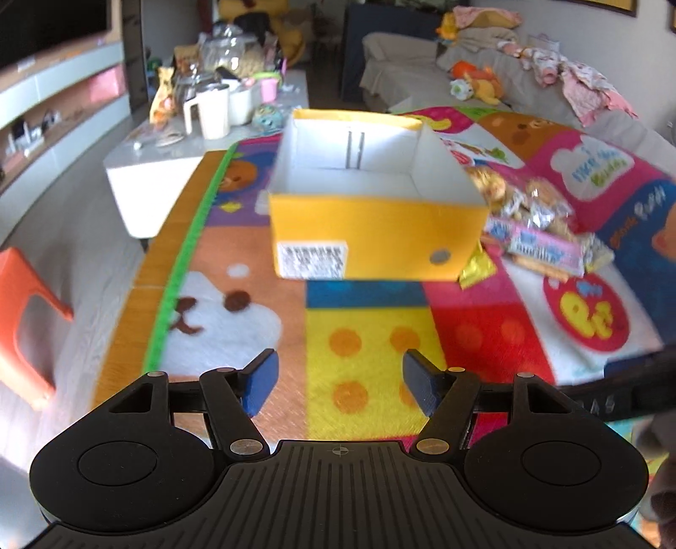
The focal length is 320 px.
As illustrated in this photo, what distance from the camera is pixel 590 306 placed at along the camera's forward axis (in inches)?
10.09

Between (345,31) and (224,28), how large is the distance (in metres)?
1.535

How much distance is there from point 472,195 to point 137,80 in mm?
3416

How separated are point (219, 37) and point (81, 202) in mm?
1059

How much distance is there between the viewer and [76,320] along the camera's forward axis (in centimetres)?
74.5

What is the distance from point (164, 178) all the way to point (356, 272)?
67.7 cm

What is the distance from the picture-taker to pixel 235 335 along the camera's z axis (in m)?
0.211

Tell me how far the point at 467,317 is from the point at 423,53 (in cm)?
239.8

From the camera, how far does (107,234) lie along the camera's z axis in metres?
1.031

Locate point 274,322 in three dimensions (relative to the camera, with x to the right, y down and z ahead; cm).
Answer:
(-4.6, 3.1, 22.2)

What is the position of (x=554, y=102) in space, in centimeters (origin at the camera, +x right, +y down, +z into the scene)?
(94.2, -77.2, 98.4)

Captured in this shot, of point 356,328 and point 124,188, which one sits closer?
point 356,328

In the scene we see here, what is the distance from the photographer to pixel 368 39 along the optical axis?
1.839 meters

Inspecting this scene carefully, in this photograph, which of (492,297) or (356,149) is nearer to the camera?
(492,297)

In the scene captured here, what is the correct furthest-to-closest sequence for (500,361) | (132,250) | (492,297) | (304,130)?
(132,250)
(304,130)
(492,297)
(500,361)

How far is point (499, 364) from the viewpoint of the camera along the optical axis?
0.689 feet

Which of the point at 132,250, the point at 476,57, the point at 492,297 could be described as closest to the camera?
the point at 492,297

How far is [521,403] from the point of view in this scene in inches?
2.69

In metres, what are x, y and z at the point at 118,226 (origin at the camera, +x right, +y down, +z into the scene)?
(-0.912, -0.215, 1.064)

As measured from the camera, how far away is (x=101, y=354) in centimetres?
68.8

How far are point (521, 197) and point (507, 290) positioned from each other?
119mm

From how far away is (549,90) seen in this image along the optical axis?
99.3cm

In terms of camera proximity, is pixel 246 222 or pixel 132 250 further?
pixel 132 250
